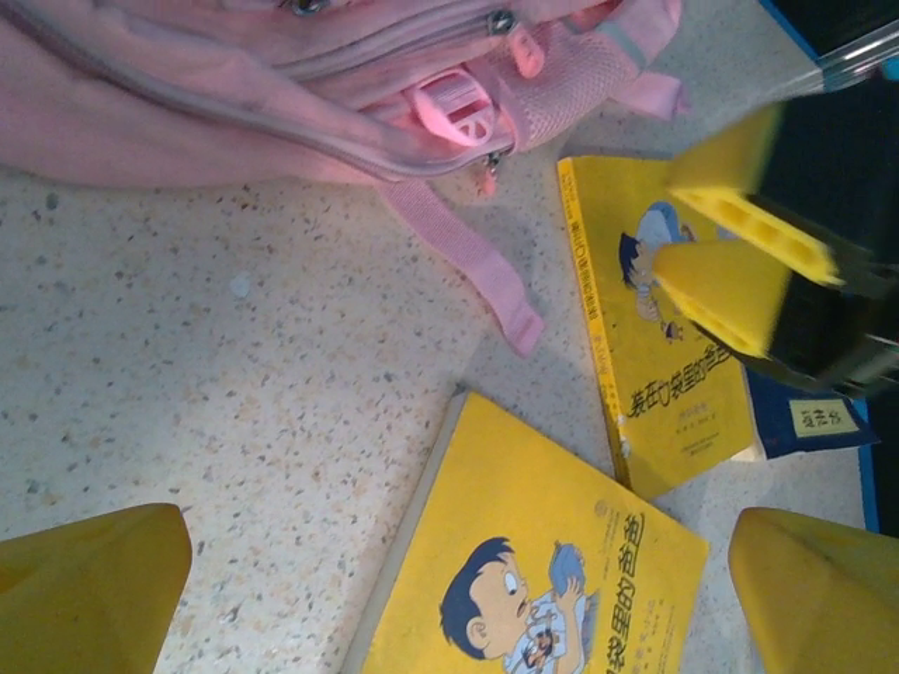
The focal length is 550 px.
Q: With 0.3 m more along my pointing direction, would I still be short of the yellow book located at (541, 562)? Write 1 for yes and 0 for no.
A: 0
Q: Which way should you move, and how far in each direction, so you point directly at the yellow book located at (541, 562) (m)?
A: Aligning the claw with the yellow book located at (541, 562) in the end effector's frame takes 0.04 m to the right and 0.14 m down.
